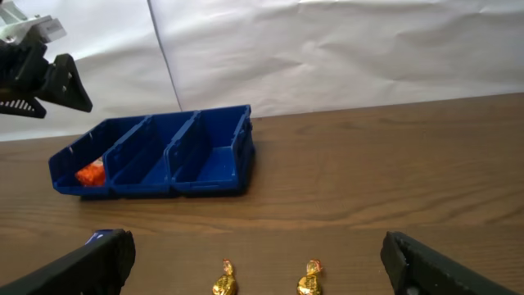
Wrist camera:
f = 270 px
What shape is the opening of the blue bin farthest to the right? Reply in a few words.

Roughly rectangular

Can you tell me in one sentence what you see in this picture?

A wooden table holds a row of three blue bins, one with something orange-red inside, with two small gold objects and a small blue item nearer the camera and a black robot gripper at the upper left.

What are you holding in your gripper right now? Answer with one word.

Nothing

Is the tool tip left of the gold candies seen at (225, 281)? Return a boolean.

false

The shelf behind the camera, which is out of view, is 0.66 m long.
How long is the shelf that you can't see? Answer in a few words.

0.66 m

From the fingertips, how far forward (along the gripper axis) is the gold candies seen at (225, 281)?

9.5 centimeters

